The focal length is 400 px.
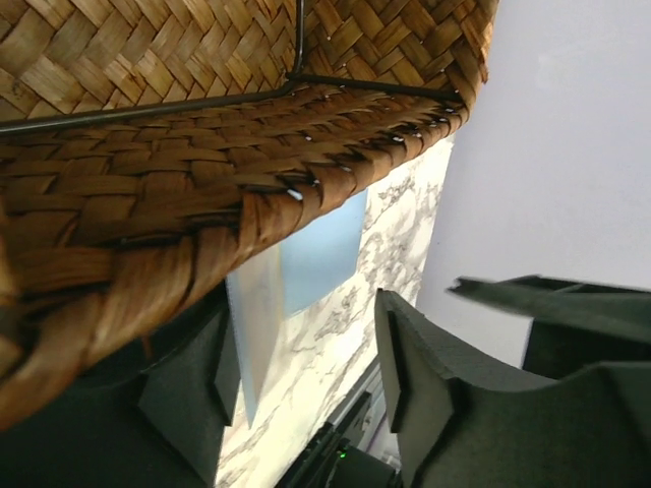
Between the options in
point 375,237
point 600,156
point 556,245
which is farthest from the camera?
point 556,245

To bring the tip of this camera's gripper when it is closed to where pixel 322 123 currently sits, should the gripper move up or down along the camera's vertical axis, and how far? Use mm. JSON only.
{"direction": "up", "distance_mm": 54}

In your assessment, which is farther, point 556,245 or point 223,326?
point 556,245

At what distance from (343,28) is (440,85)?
0.045 m

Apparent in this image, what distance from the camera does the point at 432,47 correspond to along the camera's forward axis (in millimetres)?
138

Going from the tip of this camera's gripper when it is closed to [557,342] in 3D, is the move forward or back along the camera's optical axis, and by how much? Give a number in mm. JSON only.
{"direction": "forward", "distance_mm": 53}

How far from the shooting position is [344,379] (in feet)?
1.247

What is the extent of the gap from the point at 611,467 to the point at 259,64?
6.07 inches

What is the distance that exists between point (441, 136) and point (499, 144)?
470 millimetres

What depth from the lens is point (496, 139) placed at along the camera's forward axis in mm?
526

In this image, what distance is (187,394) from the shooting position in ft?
0.301

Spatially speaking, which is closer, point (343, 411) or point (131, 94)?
point (131, 94)

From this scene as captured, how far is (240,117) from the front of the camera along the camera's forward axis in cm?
12.0

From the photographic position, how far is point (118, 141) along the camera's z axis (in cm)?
8.8

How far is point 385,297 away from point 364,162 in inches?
2.67

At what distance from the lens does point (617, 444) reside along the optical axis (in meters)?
0.033

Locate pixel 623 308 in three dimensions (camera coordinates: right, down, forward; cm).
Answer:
(11.6, 2.4, 15.6)

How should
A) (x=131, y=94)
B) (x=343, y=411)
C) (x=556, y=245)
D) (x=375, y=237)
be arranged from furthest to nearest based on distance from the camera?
(x=556, y=245)
(x=343, y=411)
(x=375, y=237)
(x=131, y=94)

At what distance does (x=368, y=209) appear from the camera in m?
0.306

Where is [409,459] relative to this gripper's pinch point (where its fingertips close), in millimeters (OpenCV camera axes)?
(27, 35, -48)

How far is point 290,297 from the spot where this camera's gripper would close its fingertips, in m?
0.074

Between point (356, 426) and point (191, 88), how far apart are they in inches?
16.21

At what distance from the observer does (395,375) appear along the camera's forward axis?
0.123m

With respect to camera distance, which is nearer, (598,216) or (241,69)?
(241,69)

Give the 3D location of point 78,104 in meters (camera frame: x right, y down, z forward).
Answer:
(-0.062, -0.036, 0.098)

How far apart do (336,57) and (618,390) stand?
0.502 feet

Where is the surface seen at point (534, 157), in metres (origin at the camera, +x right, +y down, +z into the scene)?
(0.266, -0.119, 0.512)
